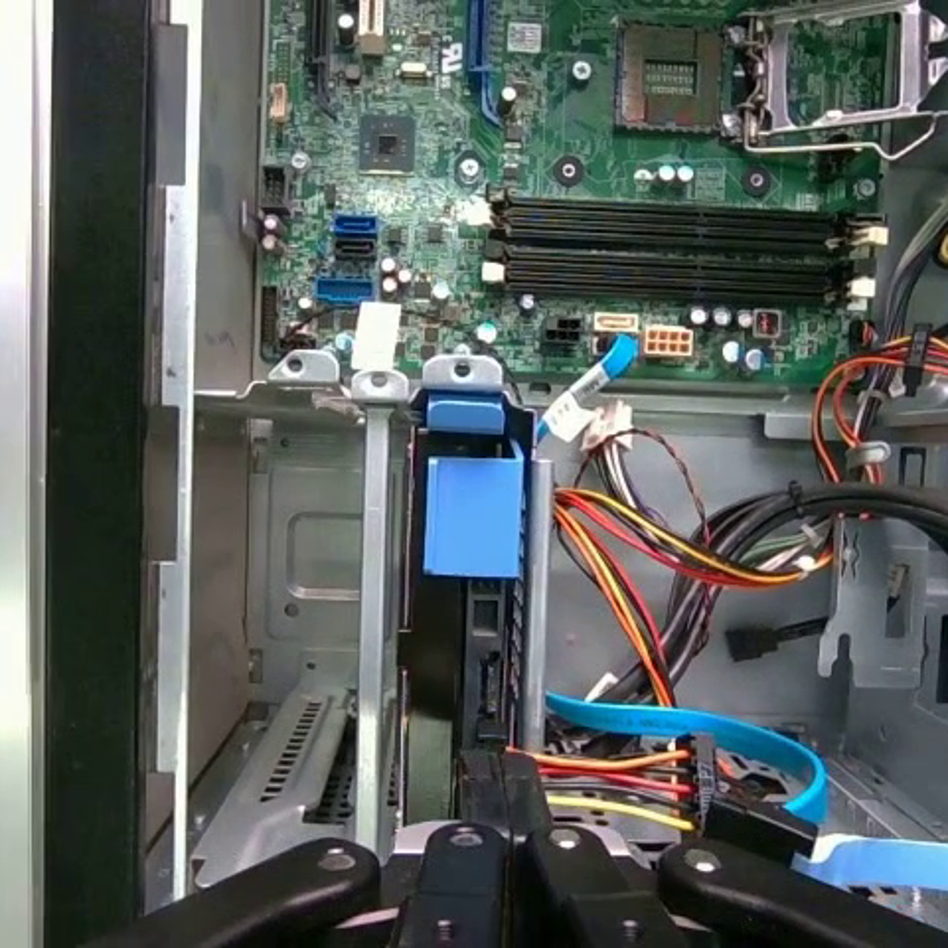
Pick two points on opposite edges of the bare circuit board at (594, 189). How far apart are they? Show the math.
Real size ≈ 24.2 cm
Edges: (261, 184), (878, 194)
Size in pixels = √((878 − 261)² + (194 − 184)²) = 617 px
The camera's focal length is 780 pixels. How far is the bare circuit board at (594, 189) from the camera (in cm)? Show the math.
Distance from the camera = focal length × real size / size in pixels = 780 × 24.2 / 617 = 30.6 cm
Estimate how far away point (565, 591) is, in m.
0.328
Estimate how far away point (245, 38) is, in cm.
28.1
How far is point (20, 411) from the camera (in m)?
0.325
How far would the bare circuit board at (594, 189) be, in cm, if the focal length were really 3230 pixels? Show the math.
Distance from the camera = focal length × real size / size in pixels = 3230 × 24.2 / 617 = 126.7 cm
